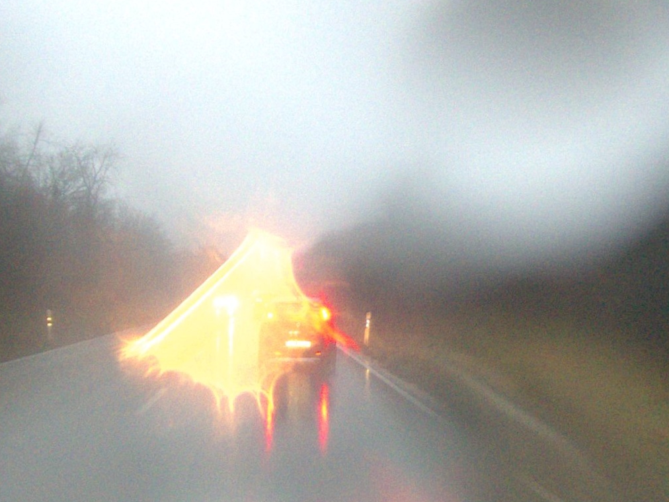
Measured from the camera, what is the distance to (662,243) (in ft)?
82.7

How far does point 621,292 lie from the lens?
23.9 metres

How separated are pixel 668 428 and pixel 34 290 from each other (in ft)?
115

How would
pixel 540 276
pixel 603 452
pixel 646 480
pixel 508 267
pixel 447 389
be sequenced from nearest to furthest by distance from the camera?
pixel 646 480 → pixel 603 452 → pixel 447 389 → pixel 508 267 → pixel 540 276

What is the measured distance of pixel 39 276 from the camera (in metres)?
43.8

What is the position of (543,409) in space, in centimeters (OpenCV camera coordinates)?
(257, 186, 1325)

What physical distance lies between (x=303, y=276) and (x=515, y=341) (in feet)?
34.8

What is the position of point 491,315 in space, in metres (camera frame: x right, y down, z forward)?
(4.64, 1.83, 31.78)

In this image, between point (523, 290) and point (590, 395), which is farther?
point (523, 290)

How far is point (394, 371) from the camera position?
22.3 meters

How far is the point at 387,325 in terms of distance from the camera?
31598 mm

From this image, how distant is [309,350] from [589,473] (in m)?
12.7

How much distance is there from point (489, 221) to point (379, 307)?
565 centimetres

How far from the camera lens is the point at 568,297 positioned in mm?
27756

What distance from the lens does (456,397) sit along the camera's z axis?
52.0 ft

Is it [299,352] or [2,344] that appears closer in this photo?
[299,352]

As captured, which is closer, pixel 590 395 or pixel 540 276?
pixel 590 395

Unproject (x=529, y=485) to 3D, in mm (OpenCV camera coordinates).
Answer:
(1644, 1877, 8994)

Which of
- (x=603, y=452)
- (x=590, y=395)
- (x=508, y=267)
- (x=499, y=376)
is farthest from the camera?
(x=508, y=267)

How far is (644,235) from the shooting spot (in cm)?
2511

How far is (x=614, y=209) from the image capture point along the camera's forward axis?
2539cm

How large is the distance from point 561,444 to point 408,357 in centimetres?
1370

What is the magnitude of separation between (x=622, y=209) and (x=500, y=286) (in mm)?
5634
